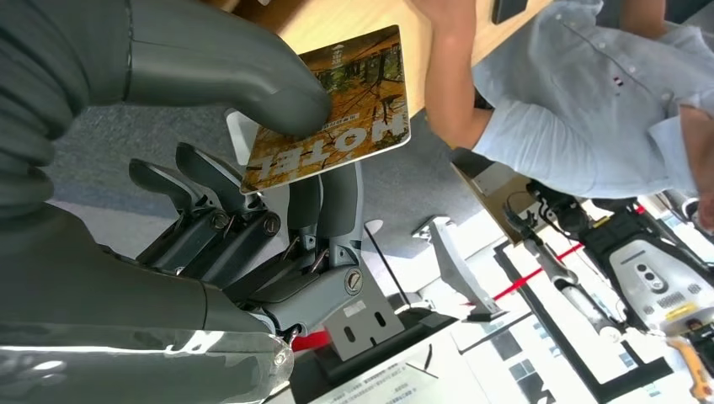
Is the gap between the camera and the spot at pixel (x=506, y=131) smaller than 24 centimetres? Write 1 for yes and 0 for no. 0
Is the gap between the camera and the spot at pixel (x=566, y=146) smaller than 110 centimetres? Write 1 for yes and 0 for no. 1
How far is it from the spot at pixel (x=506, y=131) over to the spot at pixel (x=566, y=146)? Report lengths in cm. about 8.4 centimetres
